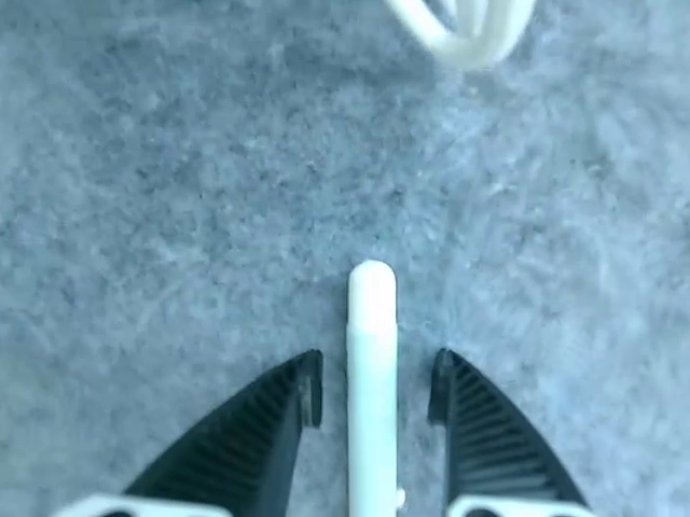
Q1. What's the distance between the point at [187, 152] and the point at [500, 72]? Measure in mm. Roughly is fine.
A1. 77 mm.

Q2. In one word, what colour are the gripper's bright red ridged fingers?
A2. Black

Q3. From the camera's viewpoint, is the point at [450, 442] closer in than the point at [187, 152]?
A3. Yep.

Q4. I'd like to know the distance between the point at [223, 201] and the point at [372, 324]. Measure in mm. Roughly is fine.
A4. 47 mm.

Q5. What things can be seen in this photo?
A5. Gripper jaws, a pale stick-like object, a white looped item, a mottled surface

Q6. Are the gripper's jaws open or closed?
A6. Open

